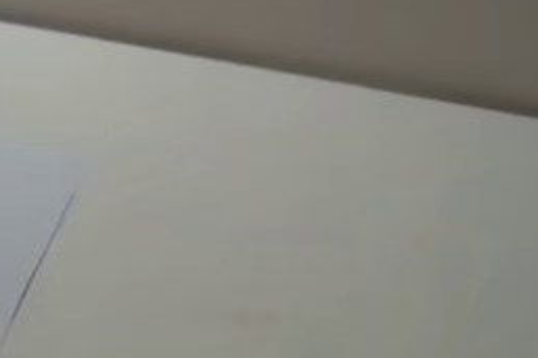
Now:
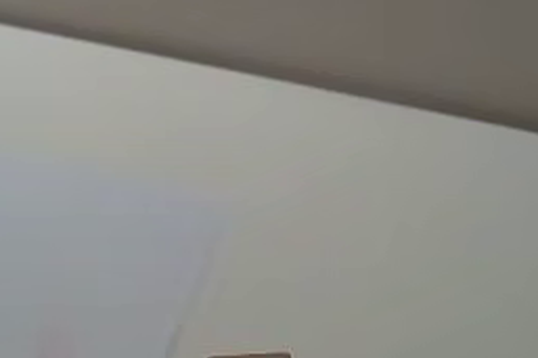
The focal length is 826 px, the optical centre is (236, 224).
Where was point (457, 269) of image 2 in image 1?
[294, 203]
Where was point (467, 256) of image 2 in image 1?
[304, 192]
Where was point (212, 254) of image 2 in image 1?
[68, 197]
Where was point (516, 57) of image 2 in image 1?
[351, 19]
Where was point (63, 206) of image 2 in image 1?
out of view
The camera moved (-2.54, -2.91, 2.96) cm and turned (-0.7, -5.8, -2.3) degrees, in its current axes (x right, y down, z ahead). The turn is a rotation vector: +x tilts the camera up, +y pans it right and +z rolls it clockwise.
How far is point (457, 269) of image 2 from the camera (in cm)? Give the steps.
In image 1: (294, 203)
Lens distortion: small
With the camera's turn undone = (294, 203) rotated by (0.7, 5.8, 2.3) degrees = (380, 197)
Disparity in x = 380 - 457 = -77 px
Pixels from centre = 380 - 236 = 144 px
Depth = (focal length × move right - pixels from centre × move ahead) / disparity = (826 × (-2.54) - 144 × 2.96) / (-77) = (-2098.04 - 426.24) / (-77) = -2524.28 / (-77) = 32.8 cm
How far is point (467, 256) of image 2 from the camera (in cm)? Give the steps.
In image 1: (304, 192)
Lens distortion: small
With the camera's turn undone = (304, 192) rotated by (0.7, 5.8, 2.3) degrees = (391, 186)
Disparity in x = 391 - 467 = -76 px
Pixels from centre = 391 - 236 = 155 px
Depth = (focal length × move right - pixels from centre × move ahead) / disparity = (826 × (-2.54) - 155 × 2.96) / (-76) = (-2098.04 - 458.8) / (-76) = -2556.84 / (-76) = 33.6 cm
